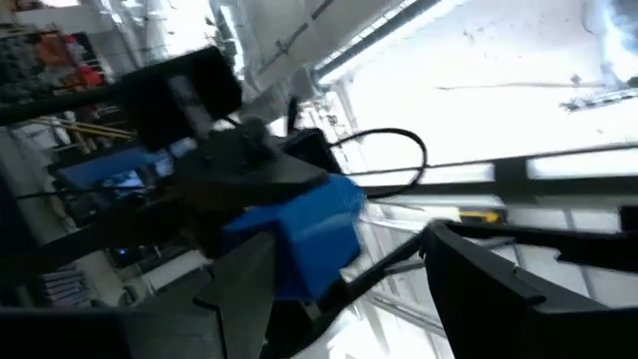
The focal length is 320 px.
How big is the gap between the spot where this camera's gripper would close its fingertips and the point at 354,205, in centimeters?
1.2

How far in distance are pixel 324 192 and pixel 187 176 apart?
0.227ft

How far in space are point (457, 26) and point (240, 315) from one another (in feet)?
5.990

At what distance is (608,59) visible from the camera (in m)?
1.216

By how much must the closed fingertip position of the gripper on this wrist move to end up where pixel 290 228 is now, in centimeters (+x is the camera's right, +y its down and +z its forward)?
(-2.0, -0.5, -1.2)

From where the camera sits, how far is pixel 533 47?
137.0 cm

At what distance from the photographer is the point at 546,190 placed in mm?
1451

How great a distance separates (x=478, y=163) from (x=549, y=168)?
0.338m

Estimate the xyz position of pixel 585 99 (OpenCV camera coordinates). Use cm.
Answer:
(108.5, -34.2, 131.3)

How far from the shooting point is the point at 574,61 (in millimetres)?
1296

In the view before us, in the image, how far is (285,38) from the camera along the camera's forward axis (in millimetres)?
2397

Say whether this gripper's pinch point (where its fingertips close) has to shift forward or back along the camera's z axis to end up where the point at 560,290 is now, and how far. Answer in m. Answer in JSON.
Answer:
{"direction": "back", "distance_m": 0.046}

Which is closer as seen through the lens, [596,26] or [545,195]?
[596,26]

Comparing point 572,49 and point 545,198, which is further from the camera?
point 545,198

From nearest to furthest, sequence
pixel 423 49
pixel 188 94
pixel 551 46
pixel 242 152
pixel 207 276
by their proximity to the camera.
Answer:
pixel 207 276 < pixel 242 152 < pixel 188 94 < pixel 551 46 < pixel 423 49

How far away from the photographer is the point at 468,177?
5.899ft

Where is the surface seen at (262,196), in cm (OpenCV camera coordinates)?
(-2.1, 0.5, 11.8)

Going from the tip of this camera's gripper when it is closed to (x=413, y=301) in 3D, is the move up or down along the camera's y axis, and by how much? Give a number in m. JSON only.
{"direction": "down", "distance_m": 1.241}

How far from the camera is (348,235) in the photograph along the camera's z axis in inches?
4.30

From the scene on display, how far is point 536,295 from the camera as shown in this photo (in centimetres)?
6.1

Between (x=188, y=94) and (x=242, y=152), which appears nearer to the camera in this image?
(x=242, y=152)

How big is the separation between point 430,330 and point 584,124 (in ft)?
8.571

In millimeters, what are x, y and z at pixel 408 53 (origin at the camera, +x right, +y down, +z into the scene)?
(493, -735, 1832)

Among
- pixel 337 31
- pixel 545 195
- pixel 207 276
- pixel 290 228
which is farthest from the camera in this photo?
pixel 337 31

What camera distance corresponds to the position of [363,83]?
2161 mm

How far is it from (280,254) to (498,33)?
172.0 cm

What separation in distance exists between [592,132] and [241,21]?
2.605m
